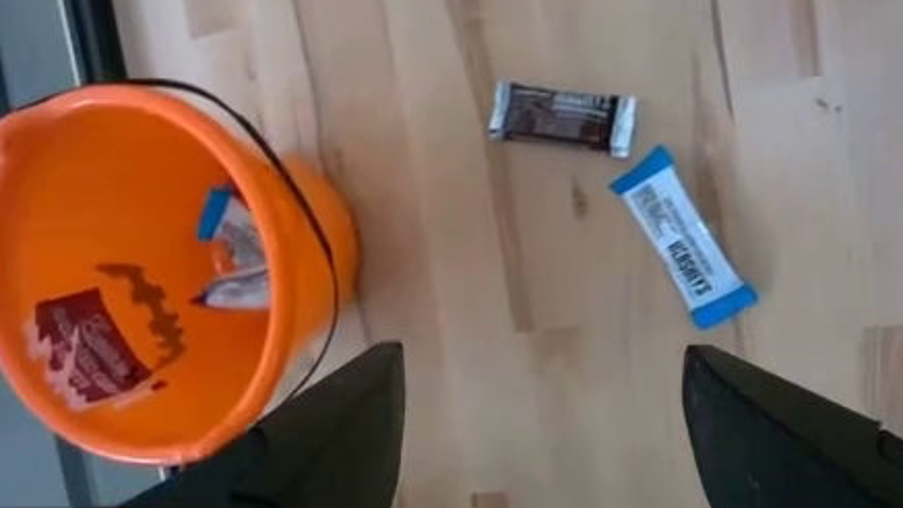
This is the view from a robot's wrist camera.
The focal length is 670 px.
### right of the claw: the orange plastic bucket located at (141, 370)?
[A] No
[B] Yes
A

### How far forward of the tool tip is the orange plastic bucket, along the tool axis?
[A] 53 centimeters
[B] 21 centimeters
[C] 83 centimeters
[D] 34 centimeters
B

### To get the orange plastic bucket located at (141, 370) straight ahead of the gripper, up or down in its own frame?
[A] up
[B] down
B

